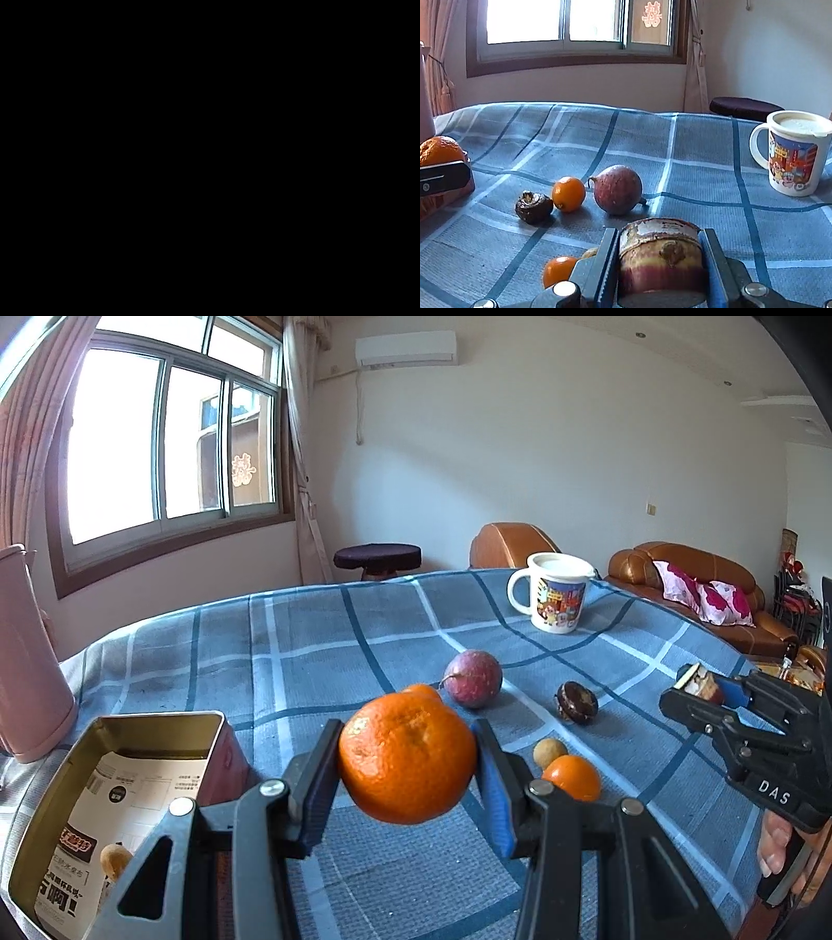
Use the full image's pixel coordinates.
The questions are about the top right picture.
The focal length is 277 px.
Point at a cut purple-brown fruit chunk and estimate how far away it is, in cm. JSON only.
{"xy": [661, 273], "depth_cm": 8.7}
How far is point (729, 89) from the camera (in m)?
2.503
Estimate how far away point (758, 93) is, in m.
2.343
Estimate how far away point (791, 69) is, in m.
2.091
